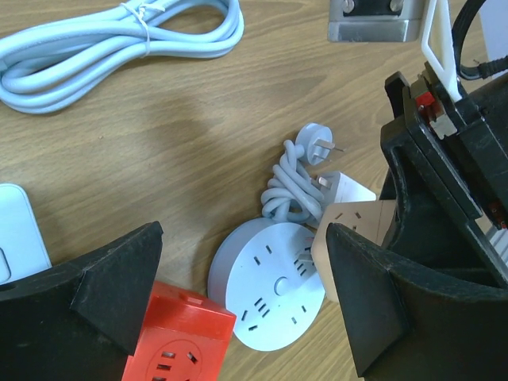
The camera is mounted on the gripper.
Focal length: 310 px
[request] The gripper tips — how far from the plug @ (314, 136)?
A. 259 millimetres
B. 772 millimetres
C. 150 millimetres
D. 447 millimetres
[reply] C.
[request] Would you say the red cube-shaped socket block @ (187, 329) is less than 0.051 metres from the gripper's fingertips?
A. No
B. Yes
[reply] A.
